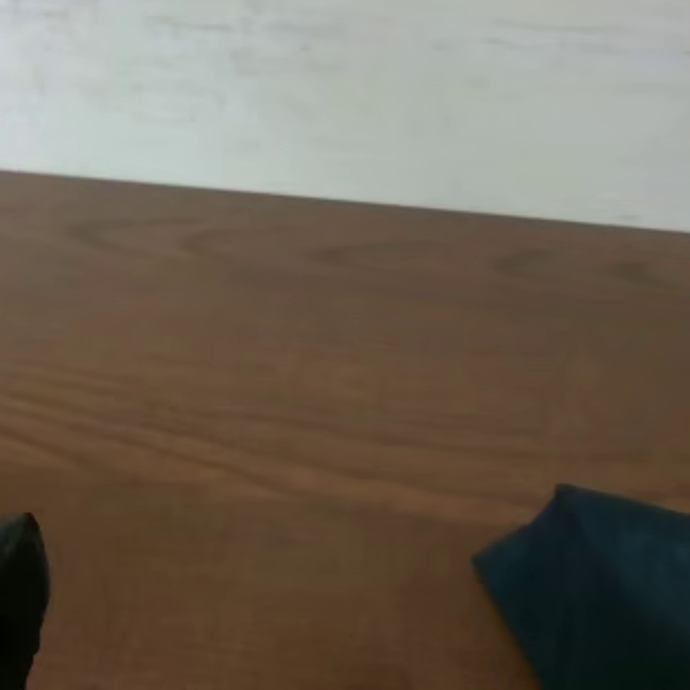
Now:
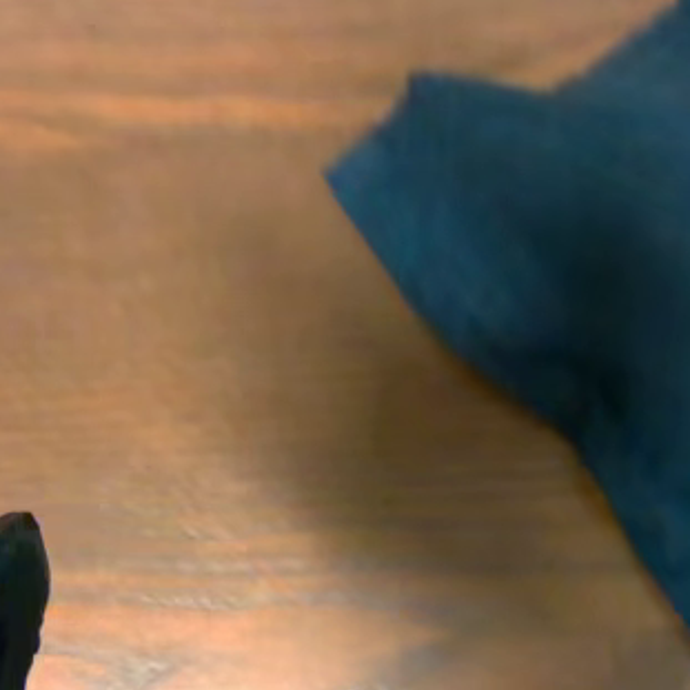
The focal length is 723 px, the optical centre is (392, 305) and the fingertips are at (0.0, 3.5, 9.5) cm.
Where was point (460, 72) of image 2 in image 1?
[603, 491]
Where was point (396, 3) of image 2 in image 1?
[547, 441]
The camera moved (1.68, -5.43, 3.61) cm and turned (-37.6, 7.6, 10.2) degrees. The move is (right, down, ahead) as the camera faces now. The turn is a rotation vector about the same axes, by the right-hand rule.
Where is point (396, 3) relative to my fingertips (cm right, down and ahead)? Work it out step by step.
Match in image 1: (547, 441)
Lens distortion: small
With the camera's turn undone = (547, 441) rotated by (37.6, -7.6, -10.2) degrees = (435, -83)
Disparity in y = -83 - 3 = -86 px
Pixels from centre = -83 - 305 = -388 px
Depth = (focal length * move down - pixels from centre * move ahead) / disparity = (723 * (-5.43) - (-388) * 3.61) / (-86) = (-3925.89 - (-1400.68)) / (-86) = -2525.21 / (-86) = 29.4 cm
Right of the camera = (x - centre x) * depth / focal length = (396 - 392) * 29.4 / 723 = 0.2 cm
Down from the camera = (y - centre y) * depth / focal length = (3 - 305) * 29.4 / 723 = -12.3 cm
Offset = (right, down, depth) - fingertips = (0.2, -12.3, 29.4) - (0.0, 3.5, 9.5) = (0.2, -15.8, 19.9) cm
Between the fingers? no
